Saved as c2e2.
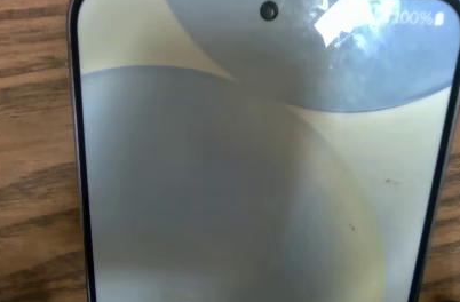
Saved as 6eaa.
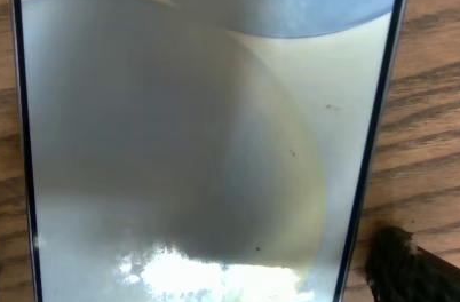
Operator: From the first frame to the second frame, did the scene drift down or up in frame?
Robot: Up.
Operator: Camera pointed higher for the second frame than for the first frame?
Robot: No.
